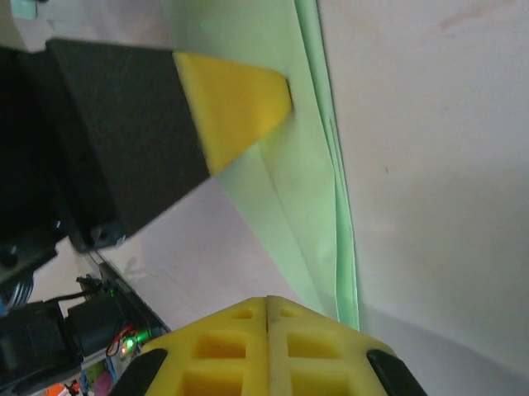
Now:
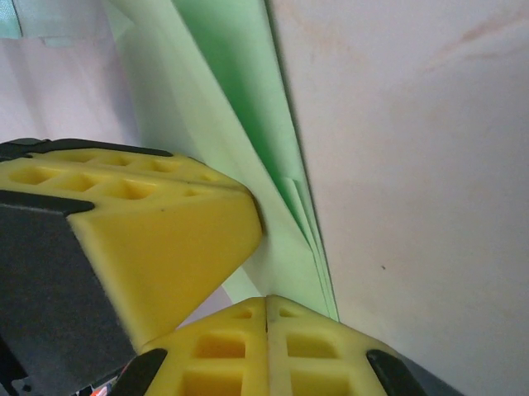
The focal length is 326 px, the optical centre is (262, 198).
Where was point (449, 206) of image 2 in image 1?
[429, 121]
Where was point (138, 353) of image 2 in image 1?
on the gripper
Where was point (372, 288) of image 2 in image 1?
[377, 187]
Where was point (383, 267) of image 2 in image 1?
[386, 170]
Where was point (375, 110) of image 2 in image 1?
[389, 66]
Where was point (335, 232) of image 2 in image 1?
[354, 152]
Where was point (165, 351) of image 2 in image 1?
on the gripper
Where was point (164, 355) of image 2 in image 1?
on the gripper
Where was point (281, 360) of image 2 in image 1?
on the gripper
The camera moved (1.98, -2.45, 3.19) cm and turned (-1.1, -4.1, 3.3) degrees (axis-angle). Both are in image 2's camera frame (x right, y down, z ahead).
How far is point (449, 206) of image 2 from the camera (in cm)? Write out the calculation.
Same point in image 1: (429, 121)
Lens distortion: small
Corrected for the turn = (429, 121) rotated by (1.1, 4.1, -3.3) degrees = (455, 100)
Shift in y = 100 - 206 = -106 px
Pixels from centre = 100 - 198 = -98 px
Depth = (focal length * move down - pixels from centre * move ahead) / shift = (326 * (-2.45) - (-98) * 3.19) / (-106) = (-798.7 - (-312.62)) / (-106) = -486.08 / (-106) = 4.6 cm
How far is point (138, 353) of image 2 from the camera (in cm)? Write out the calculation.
Same point in image 1: it moves with the camera, so can't triangulate
Depth by eye ≈ 6.8 cm
